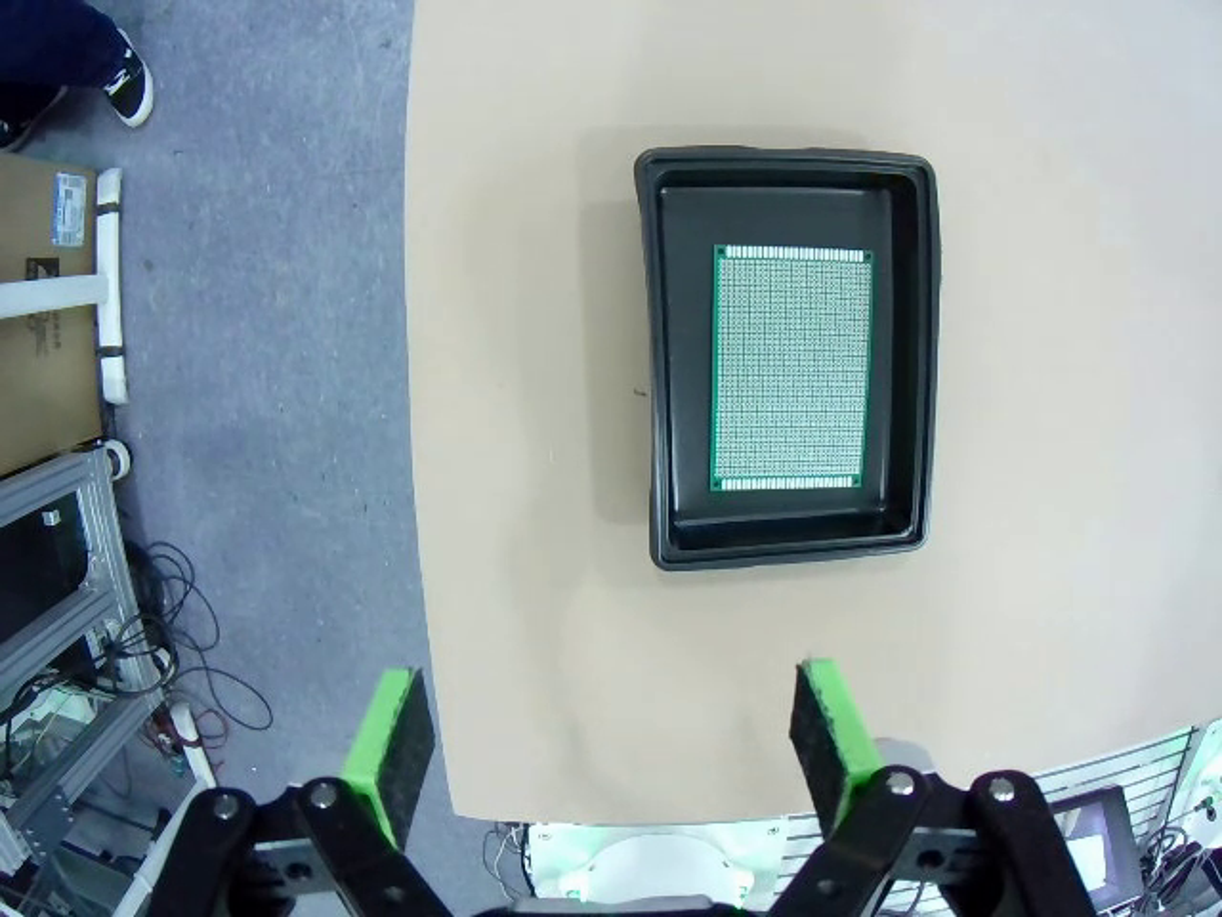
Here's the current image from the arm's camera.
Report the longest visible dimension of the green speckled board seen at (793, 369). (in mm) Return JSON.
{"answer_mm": 119}
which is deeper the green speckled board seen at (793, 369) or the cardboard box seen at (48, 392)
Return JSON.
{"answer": "cardboard box"}
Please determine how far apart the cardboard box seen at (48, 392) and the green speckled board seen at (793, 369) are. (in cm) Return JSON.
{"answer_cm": 137.8}
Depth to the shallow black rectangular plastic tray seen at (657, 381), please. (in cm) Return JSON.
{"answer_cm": 29.2}
